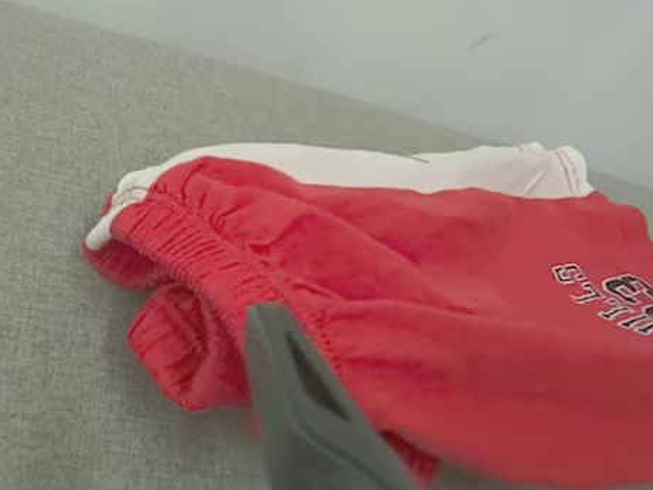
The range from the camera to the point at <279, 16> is 51.1 centimetres.
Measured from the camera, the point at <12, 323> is 17.1 centimetres away.
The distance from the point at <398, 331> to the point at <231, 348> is 3.6 centimetres.
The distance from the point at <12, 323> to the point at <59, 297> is 1.7 centimetres.
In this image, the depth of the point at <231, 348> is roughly 15.6 centimetres.
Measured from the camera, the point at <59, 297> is 18.5 centimetres away.
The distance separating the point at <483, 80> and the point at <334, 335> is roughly 47.5 centimetres.
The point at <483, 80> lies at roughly 59.6 centimetres from the camera.
